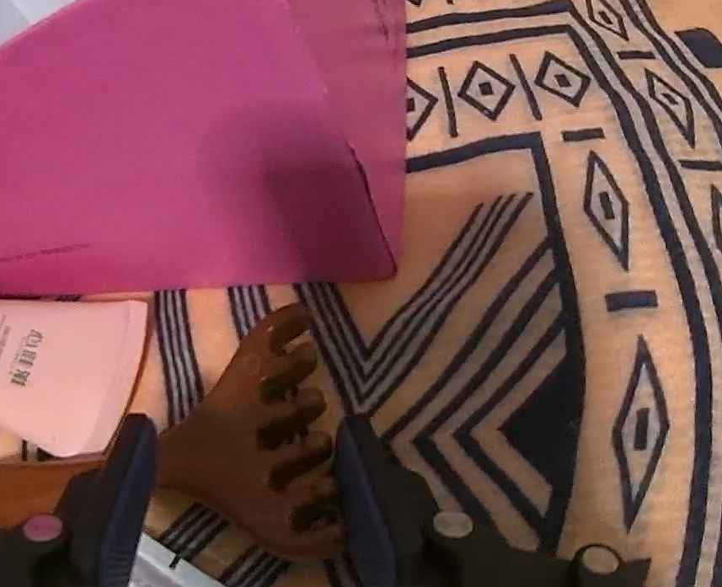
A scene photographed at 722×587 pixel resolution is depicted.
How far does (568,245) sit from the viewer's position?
0.459ft

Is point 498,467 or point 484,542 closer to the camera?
point 484,542

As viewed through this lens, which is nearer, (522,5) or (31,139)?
(31,139)

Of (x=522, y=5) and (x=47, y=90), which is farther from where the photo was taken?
(x=522, y=5)

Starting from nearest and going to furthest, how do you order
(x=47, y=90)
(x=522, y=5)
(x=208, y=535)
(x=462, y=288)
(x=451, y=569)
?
(x=451, y=569)
(x=47, y=90)
(x=208, y=535)
(x=462, y=288)
(x=522, y=5)

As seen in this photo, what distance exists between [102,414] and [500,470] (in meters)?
0.116

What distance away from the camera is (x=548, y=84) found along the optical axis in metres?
0.182

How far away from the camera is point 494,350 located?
0.129m

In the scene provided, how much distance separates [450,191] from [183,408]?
0.107m

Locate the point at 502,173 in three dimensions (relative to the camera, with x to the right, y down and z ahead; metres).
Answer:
(0.047, -0.038, 0.162)

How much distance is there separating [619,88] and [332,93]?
0.132m

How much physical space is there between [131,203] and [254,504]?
86mm

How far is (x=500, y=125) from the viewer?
0.176 meters

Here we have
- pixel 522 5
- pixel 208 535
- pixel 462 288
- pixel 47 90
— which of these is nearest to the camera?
pixel 47 90

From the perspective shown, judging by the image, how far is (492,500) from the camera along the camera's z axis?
0.108 m

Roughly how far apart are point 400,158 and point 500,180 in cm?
3.3

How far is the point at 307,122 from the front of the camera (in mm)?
103

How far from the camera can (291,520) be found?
10.6 cm

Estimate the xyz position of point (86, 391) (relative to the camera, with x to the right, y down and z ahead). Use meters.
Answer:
(-0.085, 0.031, 0.145)

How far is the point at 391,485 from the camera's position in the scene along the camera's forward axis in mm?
91

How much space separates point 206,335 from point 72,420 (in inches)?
2.04

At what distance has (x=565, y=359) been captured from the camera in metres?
0.122

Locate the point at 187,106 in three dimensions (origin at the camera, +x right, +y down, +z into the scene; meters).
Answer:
(-0.035, -0.040, 0.101)
